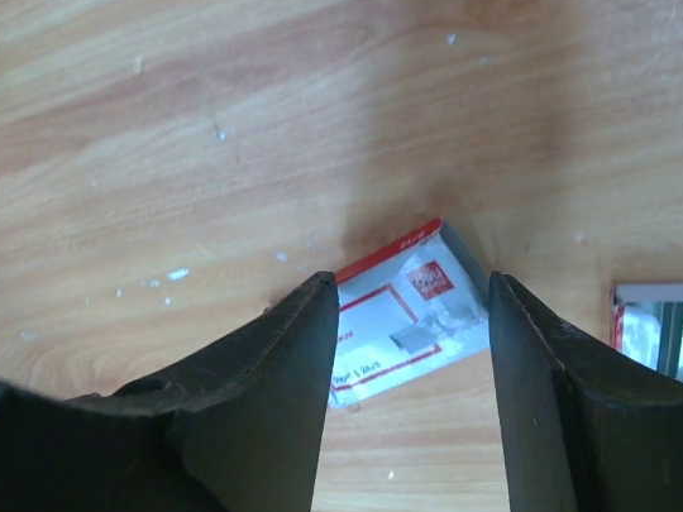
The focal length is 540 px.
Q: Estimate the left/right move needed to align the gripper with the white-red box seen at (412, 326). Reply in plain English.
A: 0.6 centimeters right, approximately.
